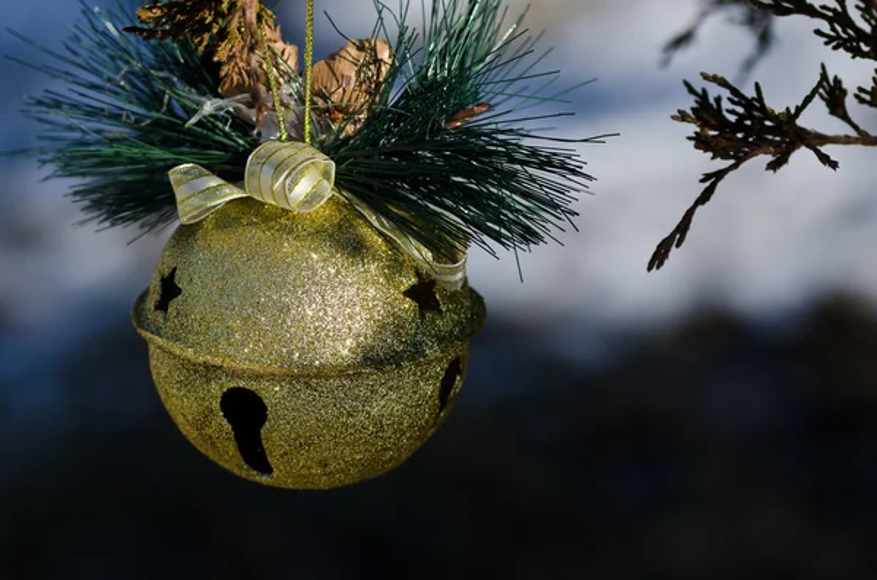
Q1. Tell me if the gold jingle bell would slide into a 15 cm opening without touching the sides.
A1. yes

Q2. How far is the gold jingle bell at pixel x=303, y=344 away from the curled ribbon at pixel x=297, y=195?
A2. ~3.6 cm

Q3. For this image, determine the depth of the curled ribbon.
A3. ~33.3 cm

